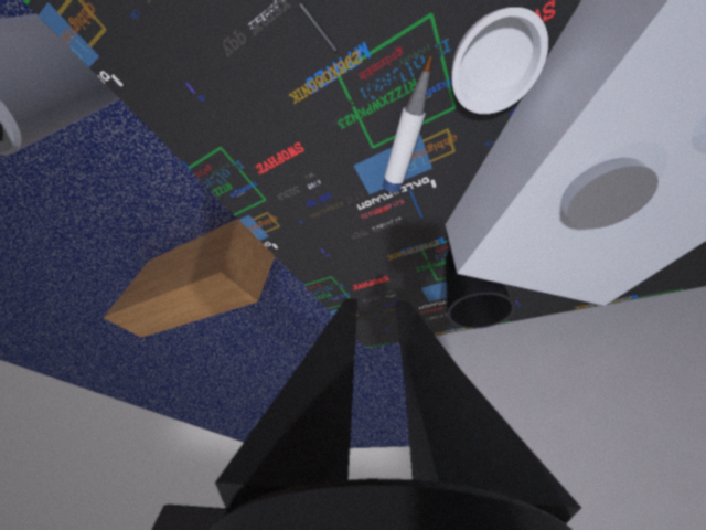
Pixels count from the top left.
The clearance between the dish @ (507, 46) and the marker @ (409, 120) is 0.6 in.
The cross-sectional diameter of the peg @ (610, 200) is 1.9 in.
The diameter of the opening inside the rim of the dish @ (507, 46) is 2.1 in.
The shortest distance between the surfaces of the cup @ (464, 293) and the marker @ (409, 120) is 4.2 in.
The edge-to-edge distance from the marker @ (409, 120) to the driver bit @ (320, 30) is 2.4 in.
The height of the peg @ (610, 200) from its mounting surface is 0.4 in.
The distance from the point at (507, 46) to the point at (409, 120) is 3.1 in.
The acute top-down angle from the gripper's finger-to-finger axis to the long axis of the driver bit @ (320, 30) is 46°.
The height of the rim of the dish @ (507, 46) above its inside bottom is 0.4 in.
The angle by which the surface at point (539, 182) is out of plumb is 90°.
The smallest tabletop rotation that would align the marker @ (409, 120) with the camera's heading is 6°.
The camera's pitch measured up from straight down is 47°.
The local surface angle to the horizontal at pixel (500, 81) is 0°.
